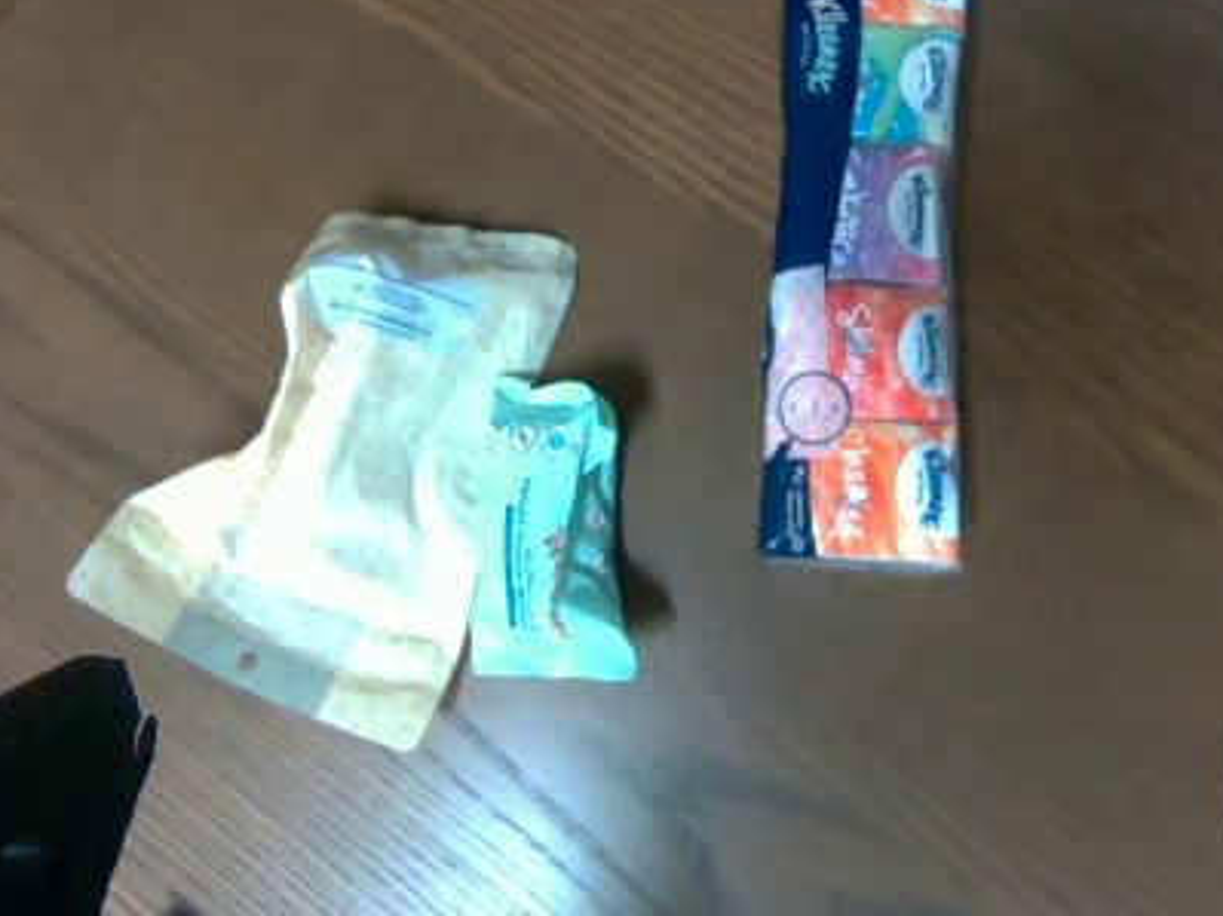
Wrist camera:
the way the beige pouch at (x=286, y=562) has to move sideways to be horizontally centred in the shot: right.
In this picture, the green pouch at (x=547, y=626) is positioned, with respect to the beige pouch at (x=286, y=562), to the right.
